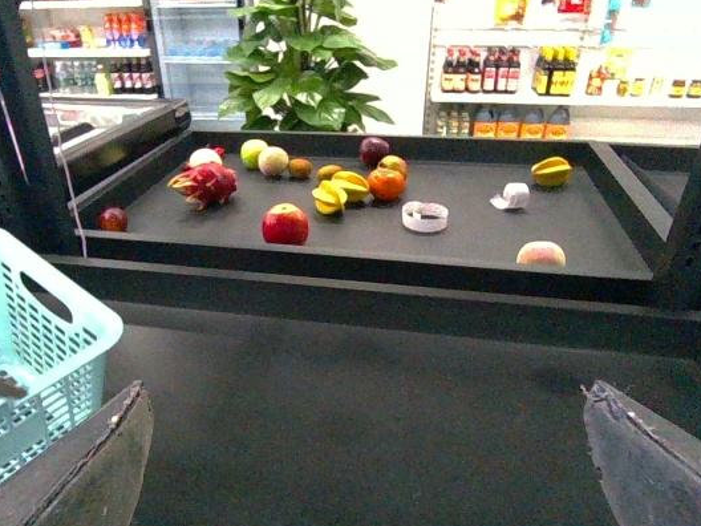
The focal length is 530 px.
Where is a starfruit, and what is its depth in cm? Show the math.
Pixel: (550, 173)
Opposite edges: (531, 172), (571, 172)
Span in pixels = 571 - 531 = 40 px
True span ≈ 9.5 cm
Distance = focal length * true span / span in pixels = 530 * 9.5 / 40 = 125.9 cm
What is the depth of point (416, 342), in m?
0.80
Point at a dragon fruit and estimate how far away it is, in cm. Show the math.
Pixel: (205, 183)
Opposite edges: (181, 193), (236, 177)
Span in pixels = sqrt((236 - 181)^2 + (193 - 177)^2) = 57 px
True span ≈ 14.4 cm
Distance = focal length * true span / span in pixels = 530 * 14.4 / 57 = 133.9 cm
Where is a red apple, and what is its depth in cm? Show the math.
Pixel: (284, 223)
Opposite edges: (262, 223), (308, 223)
Span in pixels = 308 - 262 = 46 px
True span ≈ 9.6 cm
Distance = focal length * true span / span in pixels = 530 * 9.6 / 46 = 110.6 cm
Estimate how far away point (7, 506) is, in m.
0.07
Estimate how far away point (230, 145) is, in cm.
169.4
